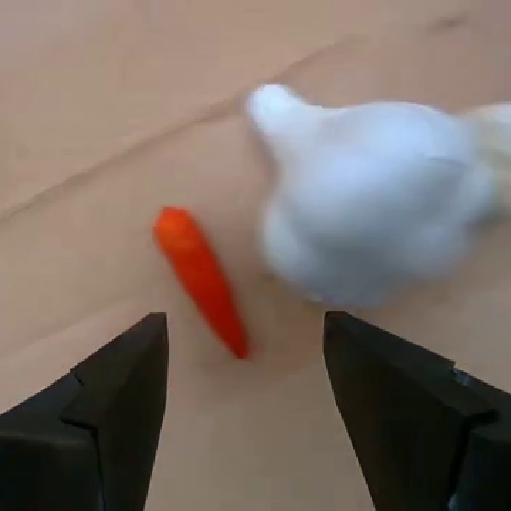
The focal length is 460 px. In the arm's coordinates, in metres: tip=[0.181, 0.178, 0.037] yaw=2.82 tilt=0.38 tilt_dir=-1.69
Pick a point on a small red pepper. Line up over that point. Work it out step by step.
Small red pepper: pixel (200, 278)
Where the gripper would land: (242, 321)
Gap right in the picture ≈ -0.013 m
Gap up in the picture ≈ 0.014 m
Picture right, in the arm's axes = (cos(yaw), sin(yaw)) = (cos(2.82), sin(2.82)) = (-0.949, 0.316)
Picture up, in the arm's axes = (-sin(yaw), cos(yaw)) = (-0.316, -0.949)
Move = gap right × picture right + gap up × picture up = -0.013 × (-0.949, 0.316) + 0.014 × (-0.316, -0.949) = (0.008, -0.017) m
Target = tip + move = (0.181, 0.178) + (0.008, -0.017) = (0.189, 0.161) m
Distance to move = √(0.008² + (-0.017)²) = 0.019 m
Lined up before moving (within 0.02 m)? 0.019 < 0.02, so yes
